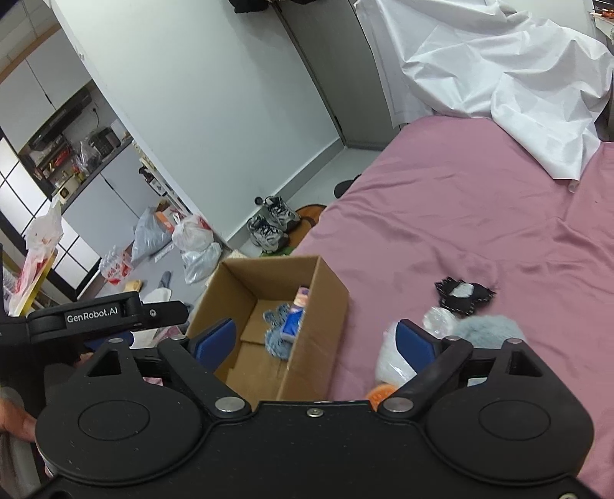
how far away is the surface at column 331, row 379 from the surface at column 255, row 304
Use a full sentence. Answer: A straight line from the surface at column 255, row 304 to the surface at column 331, row 379 would be 17.1 cm long.
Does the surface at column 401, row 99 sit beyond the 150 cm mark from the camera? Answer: No.
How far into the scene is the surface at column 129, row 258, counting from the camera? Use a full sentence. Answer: The distance from the camera to the surface at column 129, row 258 is 192.2 cm.
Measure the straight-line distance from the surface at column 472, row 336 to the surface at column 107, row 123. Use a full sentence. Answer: The direct distance between the surface at column 472, row 336 and the surface at column 107, row 123 works out to 291.4 cm.
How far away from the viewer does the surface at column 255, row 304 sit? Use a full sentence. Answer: The range from the camera to the surface at column 255, row 304 is 41.5 cm.
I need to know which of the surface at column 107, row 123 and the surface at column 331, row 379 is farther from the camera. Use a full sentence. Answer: Between the surface at column 331, row 379 and the surface at column 107, row 123, the one that lies farther from the camera is the surface at column 107, row 123.
